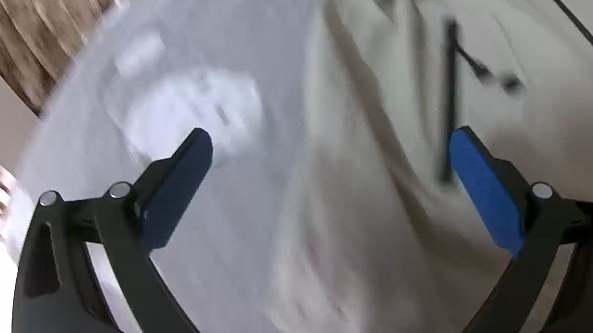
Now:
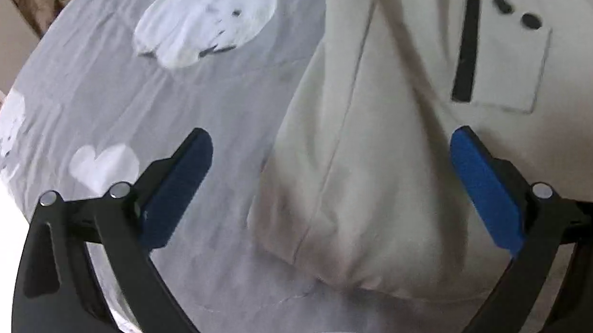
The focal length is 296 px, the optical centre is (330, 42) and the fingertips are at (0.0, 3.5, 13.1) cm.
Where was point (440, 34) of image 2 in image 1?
[419, 116]
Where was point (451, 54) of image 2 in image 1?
[430, 133]
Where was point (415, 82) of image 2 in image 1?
[397, 173]
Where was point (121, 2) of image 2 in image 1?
[107, 97]
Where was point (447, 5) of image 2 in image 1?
[424, 80]
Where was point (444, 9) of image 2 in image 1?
[422, 85]
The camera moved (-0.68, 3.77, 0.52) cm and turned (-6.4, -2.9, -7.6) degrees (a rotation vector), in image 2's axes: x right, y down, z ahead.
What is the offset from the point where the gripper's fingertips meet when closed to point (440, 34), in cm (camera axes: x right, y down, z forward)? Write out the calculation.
Match in image 1: (419, 116)
Lens distortion: too large to triangulate
Depth ≈ 16.1 cm
Right of the camera ≈ 6.3 cm
Down from the camera ≈ -0.5 cm
Offset = (right, down, depth) - fingertips = (6.3, -0.5, 16.1) - (0.0, 3.5, 13.1) = (6.3, -4.0, 3.0) cm
Is that point where the fingertips would close? no
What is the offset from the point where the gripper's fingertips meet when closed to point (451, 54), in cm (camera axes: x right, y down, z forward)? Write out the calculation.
Match in image 1: (430, 133)
Lens distortion: too large to triangulate
Depth ≈ 15.1 cm
Right of the camera ≈ 6.6 cm
Down from the camera ≈ 0.7 cm
Offset = (right, down, depth) - fingertips = (6.6, 0.7, 15.1) - (0.0, 3.5, 13.1) = (6.6, -2.8, 2.0) cm
Is that point where the fingertips would close? no
